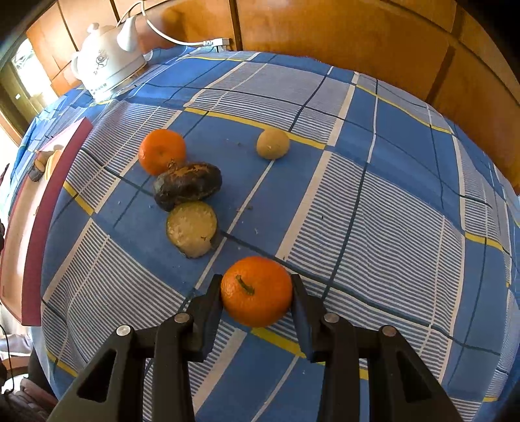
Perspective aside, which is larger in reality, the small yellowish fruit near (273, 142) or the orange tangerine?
the orange tangerine
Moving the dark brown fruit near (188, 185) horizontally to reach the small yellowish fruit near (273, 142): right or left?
right
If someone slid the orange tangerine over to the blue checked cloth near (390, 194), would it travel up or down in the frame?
up
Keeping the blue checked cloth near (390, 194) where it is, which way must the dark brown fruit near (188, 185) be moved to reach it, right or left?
right
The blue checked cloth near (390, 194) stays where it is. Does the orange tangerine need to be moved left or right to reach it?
right
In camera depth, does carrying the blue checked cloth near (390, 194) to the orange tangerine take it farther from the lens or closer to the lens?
closer
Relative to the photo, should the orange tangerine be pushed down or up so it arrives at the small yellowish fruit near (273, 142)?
up
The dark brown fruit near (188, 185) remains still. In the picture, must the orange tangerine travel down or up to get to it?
up
